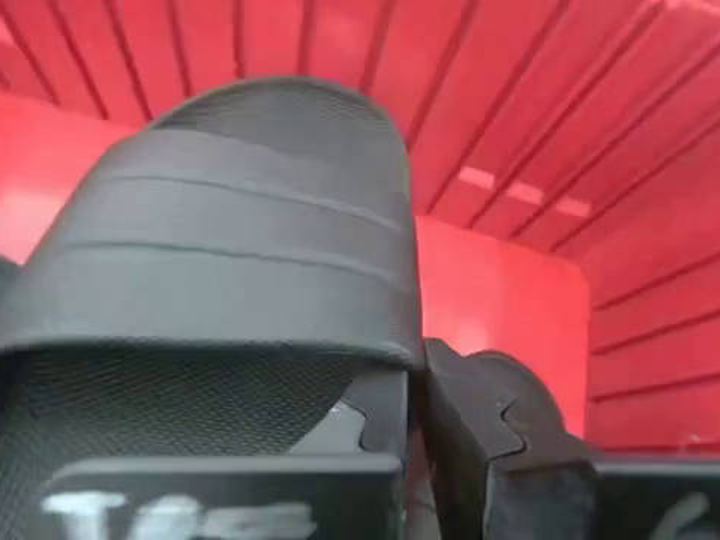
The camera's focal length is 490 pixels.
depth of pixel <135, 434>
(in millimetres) 105mm, roughly.
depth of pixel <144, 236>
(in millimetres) 106mm, roughly.
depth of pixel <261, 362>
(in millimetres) 115mm, roughly.
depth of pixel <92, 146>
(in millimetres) 314mm, roughly.
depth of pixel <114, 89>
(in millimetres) 292mm, roughly.
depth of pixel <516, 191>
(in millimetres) 289mm, roughly.
